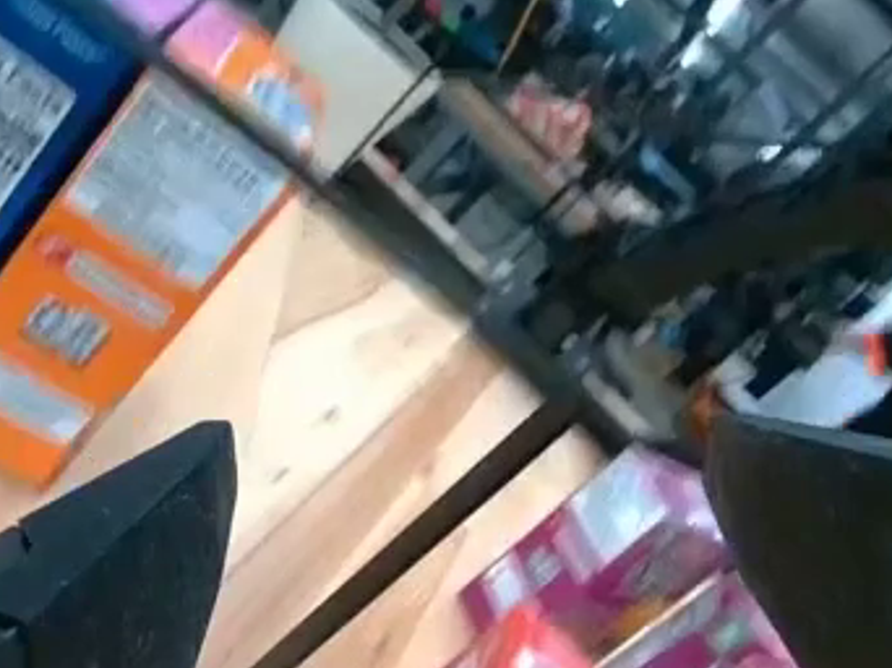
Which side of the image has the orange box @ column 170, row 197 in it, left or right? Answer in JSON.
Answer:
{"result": "left"}
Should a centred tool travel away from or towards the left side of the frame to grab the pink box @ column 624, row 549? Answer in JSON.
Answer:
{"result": "away from"}
